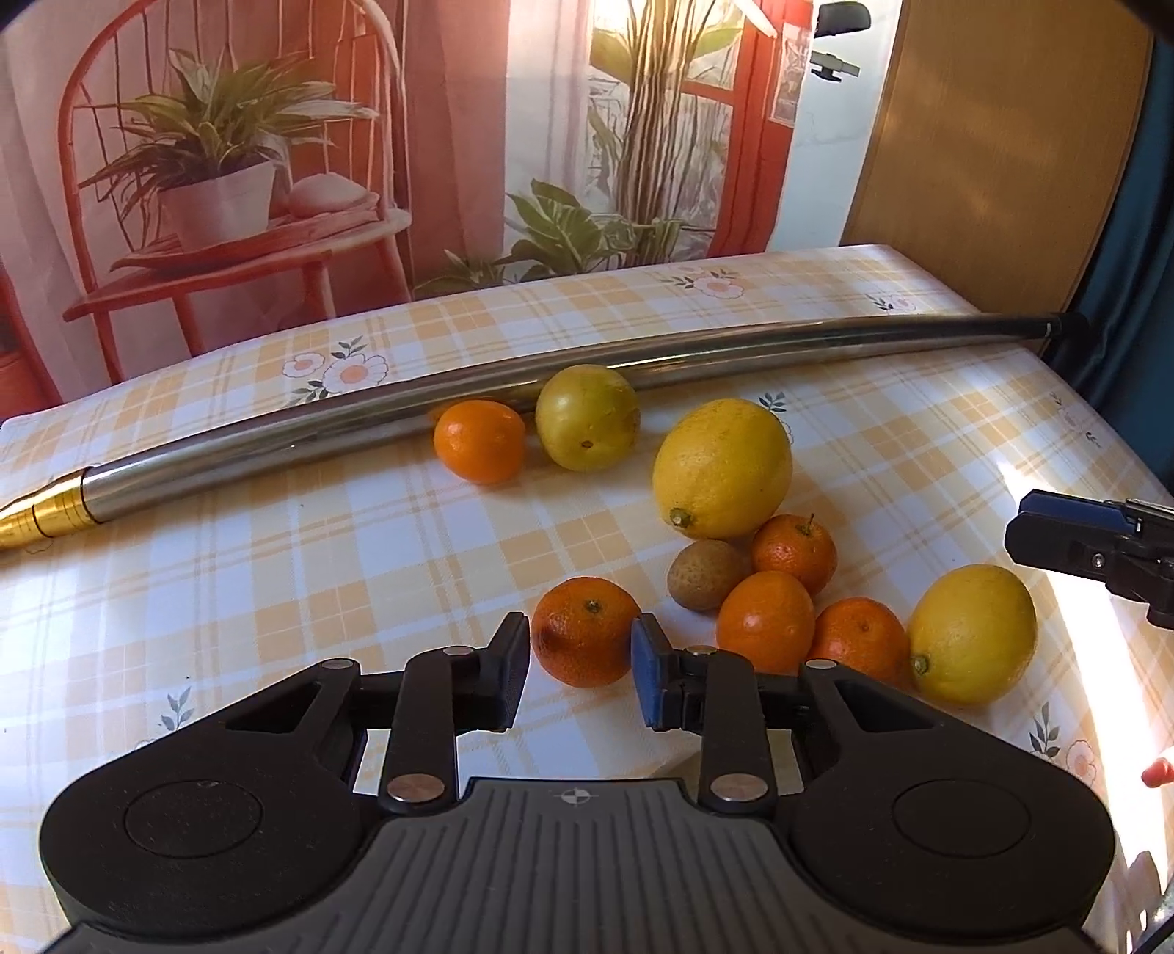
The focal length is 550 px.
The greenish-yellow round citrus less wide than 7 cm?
Yep
